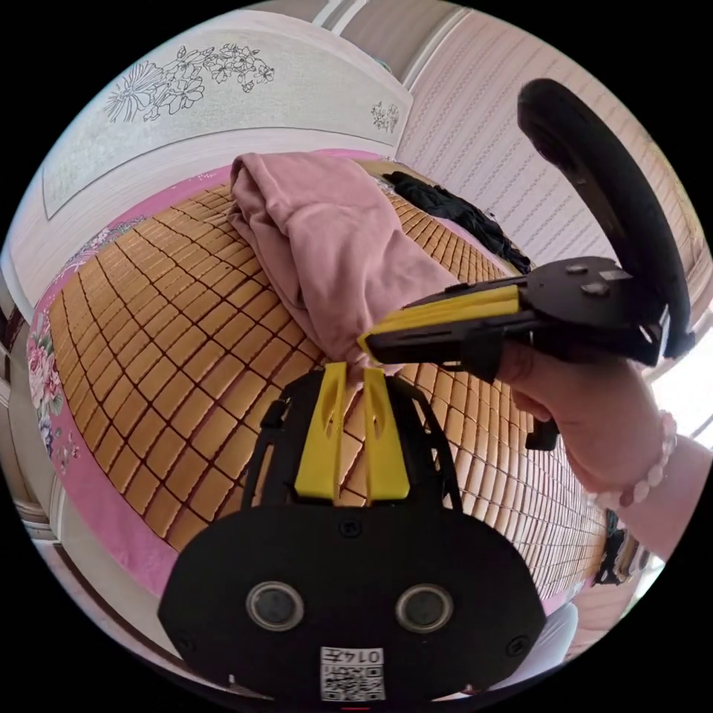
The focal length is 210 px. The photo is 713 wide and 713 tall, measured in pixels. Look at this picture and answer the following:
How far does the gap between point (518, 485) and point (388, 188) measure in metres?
0.918

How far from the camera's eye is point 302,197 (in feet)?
0.720

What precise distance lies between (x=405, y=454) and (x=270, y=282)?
0.767ft

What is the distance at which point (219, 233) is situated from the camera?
23.5 cm

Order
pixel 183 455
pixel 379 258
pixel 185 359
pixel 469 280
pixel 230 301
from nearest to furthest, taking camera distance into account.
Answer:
pixel 183 455 → pixel 185 359 → pixel 230 301 → pixel 379 258 → pixel 469 280

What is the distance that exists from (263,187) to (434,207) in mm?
654

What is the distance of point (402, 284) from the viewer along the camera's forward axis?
246 millimetres

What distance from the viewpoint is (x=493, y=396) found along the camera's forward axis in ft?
0.913

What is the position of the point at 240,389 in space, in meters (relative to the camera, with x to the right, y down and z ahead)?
(-0.106, 0.024, 0.167)

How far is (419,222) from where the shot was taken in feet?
1.675

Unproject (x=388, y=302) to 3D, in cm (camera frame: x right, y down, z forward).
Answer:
(3.2, -6.7, 22.5)

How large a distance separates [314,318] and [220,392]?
11.1 centimetres

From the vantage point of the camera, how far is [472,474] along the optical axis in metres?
0.205

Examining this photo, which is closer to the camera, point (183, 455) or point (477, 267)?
point (183, 455)

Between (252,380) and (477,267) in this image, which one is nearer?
(252,380)

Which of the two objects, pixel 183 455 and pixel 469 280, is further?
pixel 469 280

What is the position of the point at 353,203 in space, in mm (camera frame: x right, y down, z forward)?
(-8, -237, 257)

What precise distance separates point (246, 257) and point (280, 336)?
0.444ft

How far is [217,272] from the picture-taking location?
0.209 m

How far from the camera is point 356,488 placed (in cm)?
16.4

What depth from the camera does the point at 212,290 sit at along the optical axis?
7.75 inches

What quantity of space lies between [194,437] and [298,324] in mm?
149

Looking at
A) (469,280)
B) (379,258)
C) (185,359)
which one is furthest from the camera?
(469,280)
